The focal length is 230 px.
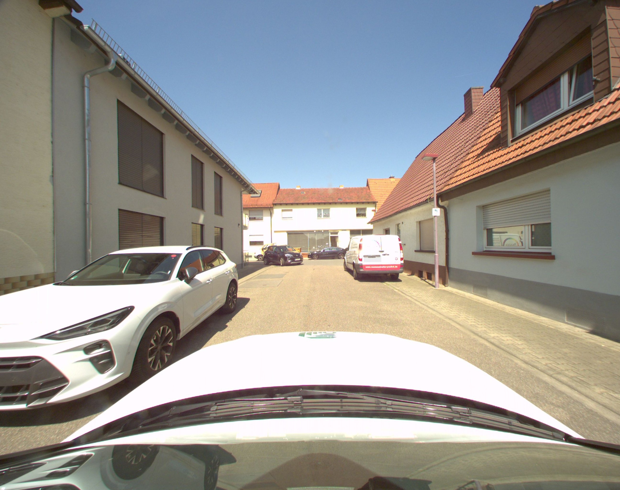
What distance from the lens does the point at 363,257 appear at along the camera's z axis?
30.1 feet

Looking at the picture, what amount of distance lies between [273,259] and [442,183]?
44.9ft

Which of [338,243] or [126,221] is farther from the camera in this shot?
[338,243]

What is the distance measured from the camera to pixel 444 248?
329 inches

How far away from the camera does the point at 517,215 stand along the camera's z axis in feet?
18.1

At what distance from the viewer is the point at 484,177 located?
5.83 metres

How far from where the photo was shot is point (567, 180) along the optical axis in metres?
4.27

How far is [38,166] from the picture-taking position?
4.29 m

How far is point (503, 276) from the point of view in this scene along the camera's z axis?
5.71m

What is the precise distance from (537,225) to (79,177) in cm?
1029

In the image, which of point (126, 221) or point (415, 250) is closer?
point (126, 221)

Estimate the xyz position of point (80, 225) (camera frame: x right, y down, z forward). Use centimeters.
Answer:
(-509, -39, 503)

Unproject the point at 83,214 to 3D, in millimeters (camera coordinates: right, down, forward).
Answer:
(-5108, -636, 5135)

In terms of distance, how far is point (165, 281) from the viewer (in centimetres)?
312

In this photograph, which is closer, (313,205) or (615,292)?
(615,292)

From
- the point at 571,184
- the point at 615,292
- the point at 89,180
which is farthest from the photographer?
the point at 89,180

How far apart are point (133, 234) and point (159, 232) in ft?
3.87

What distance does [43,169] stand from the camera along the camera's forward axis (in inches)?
173

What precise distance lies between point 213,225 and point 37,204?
7.52 metres

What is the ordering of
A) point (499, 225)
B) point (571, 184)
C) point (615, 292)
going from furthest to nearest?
point (499, 225) > point (571, 184) > point (615, 292)

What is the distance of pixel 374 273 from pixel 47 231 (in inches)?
354

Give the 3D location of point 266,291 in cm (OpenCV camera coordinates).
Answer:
(-161, 161, 789)

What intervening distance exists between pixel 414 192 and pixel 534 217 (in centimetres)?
672
